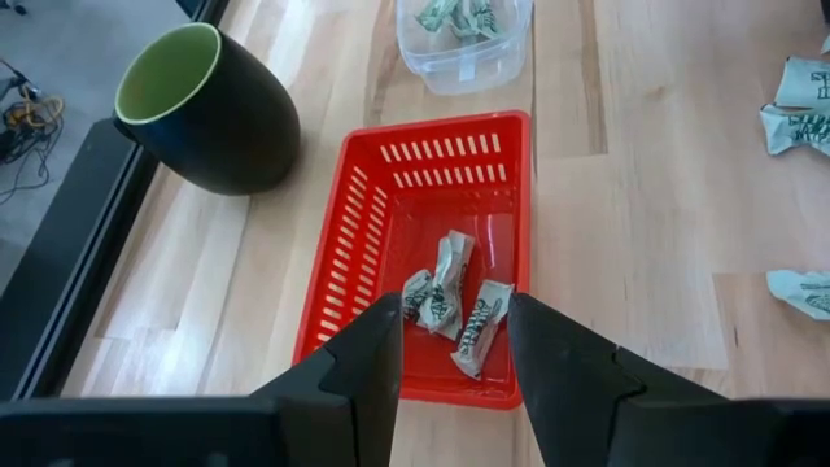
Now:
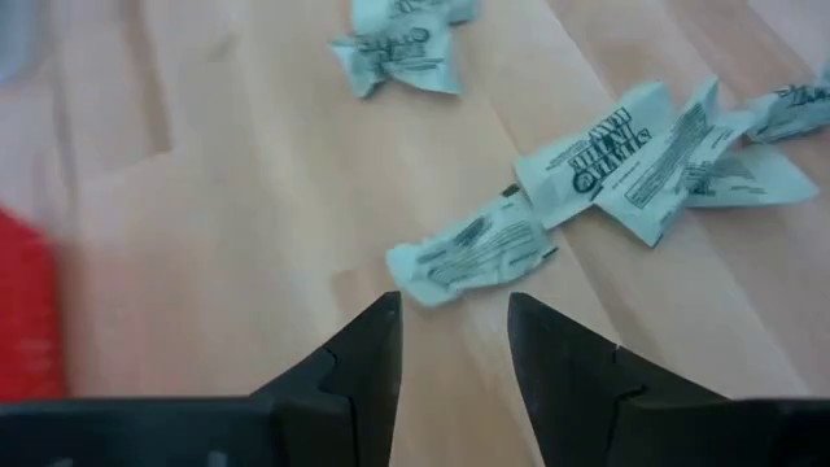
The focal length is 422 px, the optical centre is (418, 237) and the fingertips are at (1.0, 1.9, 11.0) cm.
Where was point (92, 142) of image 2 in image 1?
[551, 135]
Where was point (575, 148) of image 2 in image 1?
out of view
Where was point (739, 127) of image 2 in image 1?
out of view
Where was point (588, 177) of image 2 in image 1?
out of view
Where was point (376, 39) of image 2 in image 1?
[810, 115]
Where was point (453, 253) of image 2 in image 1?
out of view
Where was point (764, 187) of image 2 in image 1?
out of view
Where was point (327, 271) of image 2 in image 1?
[713, 270]
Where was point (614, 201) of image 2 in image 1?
out of view
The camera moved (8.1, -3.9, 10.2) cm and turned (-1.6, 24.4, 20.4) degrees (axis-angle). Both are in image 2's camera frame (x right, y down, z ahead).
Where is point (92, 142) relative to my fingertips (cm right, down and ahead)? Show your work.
Same point in image 1: (551, 135)
Lens distortion: small
Without the rotation = (551, 135) rotated by (1.6, -24.4, -20.4) degrees = (326, 117)
Disparity in x = 326 - 92 = 234 px
Pixels from centre = 326 - 418 = -92 px
Depth = (focal length * move right - pixels from centre * move ahead) / disparity = (422 * 8.1 - (-92) * 10.2) / 234 = (3418.2 - (-938.4)) / 234 = 4356.6 / 234 = 18.6 cm
Right of the camera: about -14.6 cm
Down from the camera: about -4.3 cm
From the fingertips = (right, down, depth) - fingertips = (-14.6, -4.3, 18.6) - (1.0, 1.9, 11.0) = (-15.6, -6.2, 7.6) cm
Between the fingers? no
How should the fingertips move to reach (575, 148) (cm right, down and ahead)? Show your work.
Same point in image 1: out of view, so can't triangulate
Depth by eye: about 15.2 cm
Right of the camera = (x - centre x) * depth / focal length = (575 - 418) * 15.2 / 422 = 5.7 cm
Down from the camera = (y - centre y) * depth / focal length = (148 - 237) * 15.2 / 422 = -3.2 cm
From the fingertips = (right, down, depth) - fingertips = (5.7, -3.2, 15.2) - (1.0, 1.9, 11.0) = (4.7, -5.1, 4.2) cm
Between the fingers? no
